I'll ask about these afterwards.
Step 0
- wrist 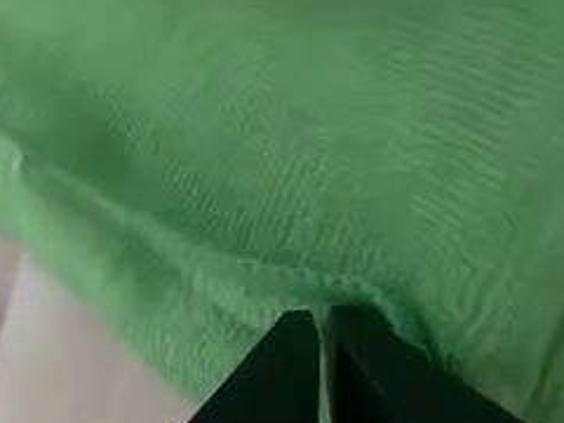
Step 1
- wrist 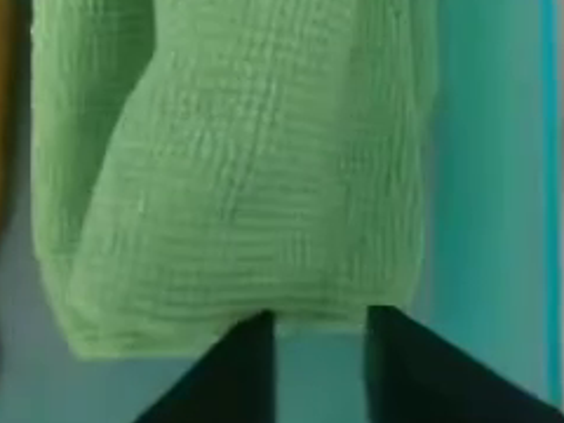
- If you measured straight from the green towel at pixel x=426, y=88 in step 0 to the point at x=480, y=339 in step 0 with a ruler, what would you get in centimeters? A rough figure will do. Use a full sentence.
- The distance separating the green towel at pixel x=426, y=88 in step 0 and the point at x=480, y=339 in step 0 is roughly 4 cm.
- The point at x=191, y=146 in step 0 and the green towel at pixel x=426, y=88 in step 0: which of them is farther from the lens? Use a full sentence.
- Of the point at x=191, y=146 in step 0 and the green towel at pixel x=426, y=88 in step 0, the one sitting further away is the point at x=191, y=146 in step 0.
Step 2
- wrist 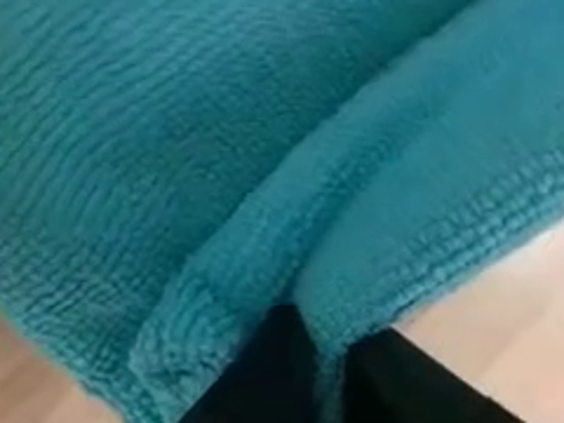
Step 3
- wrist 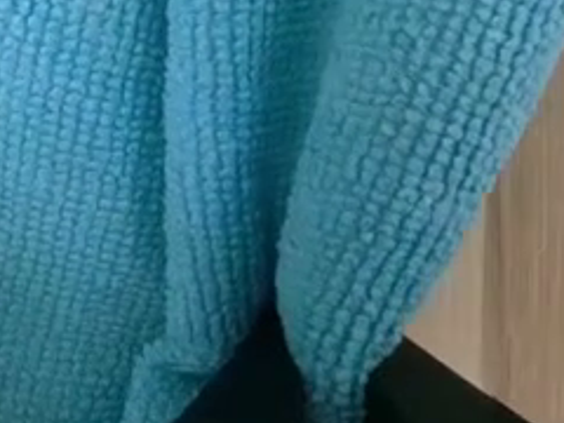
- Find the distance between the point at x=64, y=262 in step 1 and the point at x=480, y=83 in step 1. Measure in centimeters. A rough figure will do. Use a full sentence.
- Going straight from the point at x=64, y=262 in step 1 to the point at x=480, y=83 in step 1 covers 9 cm.
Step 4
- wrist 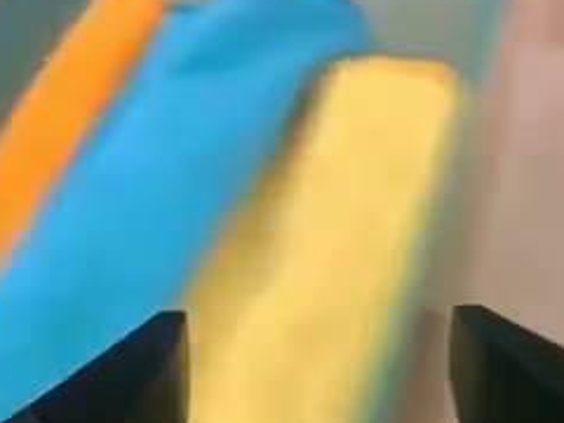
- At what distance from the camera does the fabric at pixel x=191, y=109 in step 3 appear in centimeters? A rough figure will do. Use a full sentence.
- Relative to the camera, the fabric at pixel x=191, y=109 in step 3 sits at a depth of 10 cm.
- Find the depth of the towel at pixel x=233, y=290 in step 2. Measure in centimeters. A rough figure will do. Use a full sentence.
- The camera is separated from the towel at pixel x=233, y=290 in step 2 by 11 cm.
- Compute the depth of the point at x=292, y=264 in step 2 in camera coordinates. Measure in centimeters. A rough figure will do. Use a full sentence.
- The camera sees the point at x=292, y=264 in step 2 at a depth of 11 cm.
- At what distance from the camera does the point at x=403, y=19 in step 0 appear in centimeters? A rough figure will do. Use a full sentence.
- The distance from the camera to the point at x=403, y=19 in step 0 is 13 cm.
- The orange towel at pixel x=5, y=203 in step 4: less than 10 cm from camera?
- no
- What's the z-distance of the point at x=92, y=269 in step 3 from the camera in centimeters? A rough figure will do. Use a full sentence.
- The distance from the camera to the point at x=92, y=269 in step 3 is 11 cm.
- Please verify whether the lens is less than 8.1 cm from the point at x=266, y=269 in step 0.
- no
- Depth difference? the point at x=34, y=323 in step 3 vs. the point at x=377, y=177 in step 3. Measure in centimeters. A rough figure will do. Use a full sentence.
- From the viewpoint, the point at x=34, y=323 in step 3 is farther than the point at x=377, y=177 in step 3 by approximately 2 cm.
